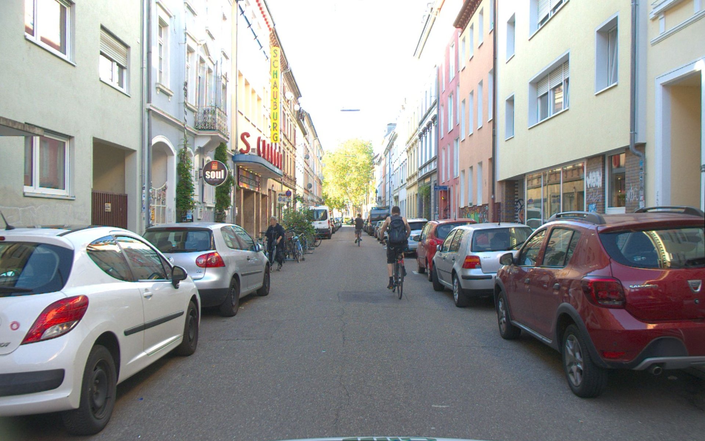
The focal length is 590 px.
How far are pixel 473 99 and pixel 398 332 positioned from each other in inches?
854

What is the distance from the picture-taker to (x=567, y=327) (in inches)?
229

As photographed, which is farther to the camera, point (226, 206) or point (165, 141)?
point (226, 206)

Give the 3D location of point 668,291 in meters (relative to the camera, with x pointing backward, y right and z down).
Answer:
(-4.87, 2.54, 0.59)

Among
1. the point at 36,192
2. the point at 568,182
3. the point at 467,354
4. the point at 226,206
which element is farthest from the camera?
the point at 226,206

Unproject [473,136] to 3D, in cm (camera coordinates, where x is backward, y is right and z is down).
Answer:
(-2768, 539, -356)

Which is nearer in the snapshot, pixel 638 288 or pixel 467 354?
pixel 638 288

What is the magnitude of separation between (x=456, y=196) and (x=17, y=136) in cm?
2602

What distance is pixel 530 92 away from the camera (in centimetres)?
1911

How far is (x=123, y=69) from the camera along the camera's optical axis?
52.8 feet

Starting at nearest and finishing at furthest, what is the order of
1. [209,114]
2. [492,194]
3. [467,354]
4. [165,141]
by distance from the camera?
1. [467,354]
2. [165,141]
3. [209,114]
4. [492,194]

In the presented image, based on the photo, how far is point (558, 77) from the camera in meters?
17.3

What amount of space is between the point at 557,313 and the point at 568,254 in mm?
601

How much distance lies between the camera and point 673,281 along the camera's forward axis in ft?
16.0

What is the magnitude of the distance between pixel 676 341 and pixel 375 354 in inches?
121

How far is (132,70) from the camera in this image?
53.1ft

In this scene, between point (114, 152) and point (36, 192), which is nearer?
point (36, 192)

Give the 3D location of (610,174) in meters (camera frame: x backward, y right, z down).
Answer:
(-13.90, 5.91, -0.96)

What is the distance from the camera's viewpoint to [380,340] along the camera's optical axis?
7624 mm

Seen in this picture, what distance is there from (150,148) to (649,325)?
15479mm

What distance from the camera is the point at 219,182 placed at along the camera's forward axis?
23463 millimetres

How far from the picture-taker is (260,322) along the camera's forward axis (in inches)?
358

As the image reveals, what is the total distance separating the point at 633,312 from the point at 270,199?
41311 mm
